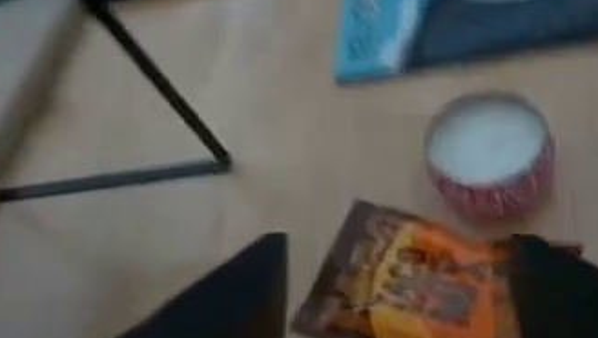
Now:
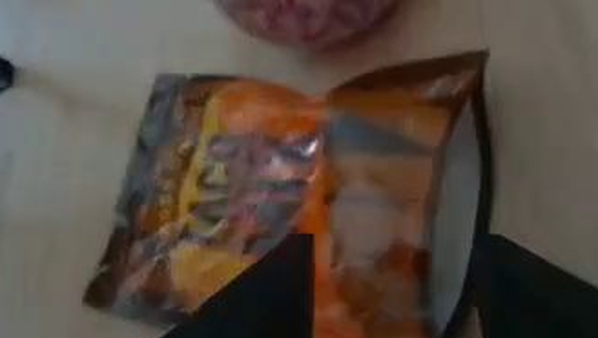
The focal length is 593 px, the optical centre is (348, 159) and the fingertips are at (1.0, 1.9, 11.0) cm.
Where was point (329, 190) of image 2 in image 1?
[490, 295]
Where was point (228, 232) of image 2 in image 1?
[415, 304]
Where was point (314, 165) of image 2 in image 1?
[484, 281]
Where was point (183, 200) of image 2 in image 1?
[377, 278]
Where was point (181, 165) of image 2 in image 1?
[376, 258]
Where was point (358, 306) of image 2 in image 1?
out of view
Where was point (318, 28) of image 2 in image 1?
[491, 209]
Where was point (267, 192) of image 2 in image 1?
[443, 287]
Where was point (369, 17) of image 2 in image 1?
[516, 210]
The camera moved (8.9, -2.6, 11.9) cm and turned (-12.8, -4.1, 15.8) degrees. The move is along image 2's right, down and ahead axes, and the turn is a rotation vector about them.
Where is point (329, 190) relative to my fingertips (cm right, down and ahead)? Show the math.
Same point in image 1: (490, 295)
Lens distortion: small
Without the rotation = (490, 295) rotated by (12.8, 4.1, -15.8) degrees = (546, 114)
Shift in x = 546 − 329 = 217 px
Pixels from centre = 546 − 348 = 198 px
Depth = (focal length × move right − pixels from centre × move ahead) ÷ shift = (593 × 8.9 − 198 × 11.9) ÷ 217 = (5277.7 − 2356.2) ÷ 217 = 2921.5 ÷ 217 = 13.5 cm
Right of the camera = (x − centre x) × depth ÷ focal length = (329 − 348) × 13.5 ÷ 593 = -0.4 cm
Down from the camera = (y − centre y) × depth ÷ focal length = (190 − 159) × 13.5 ÷ 593 = 0.7 cm
Offset = (right, down, depth) − fingertips = (-0.4, 0.7, 13.5) − (1.0, 1.9, 11.0) = (-1.4, -1.2, 2.5) cm
Between the fingers? no
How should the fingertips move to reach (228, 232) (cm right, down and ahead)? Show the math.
Same point in image 1: (415, 304)
Lens distortion: small
Without the rotation = (415, 304) rotated by (12.8, 4.1, -15.8) degrees = (474, 142)
Shift in x = 474 − 228 = 246 px
Pixels from centre = 474 − 348 = 126 px
Depth = (focal length × move right − pixels from centre × move ahead) ÷ shift = (593 × 8.9 − 126 × 11.9) ÷ 246 = (5277.7 − 1499.4) ÷ 246 = 3778.3 ÷ 246 = 15.4 cm
Right of the camera = (x − centre x) × depth ÷ focal length = (228 − 348) × 15.4 ÷ 593 = -3.1 cm
Down from the camera = (y − centre y) × depth ÷ focal length = (232 − 159) × 15.4 ÷ 593 = 1.9 cm
Offset = (right, down, depth) − fingertips = (-3.1, 1.9, 15.4) − (1.0, 1.9, 11.0) = (-4.1, 0.0, 4.4) cm
Between the fingers? no
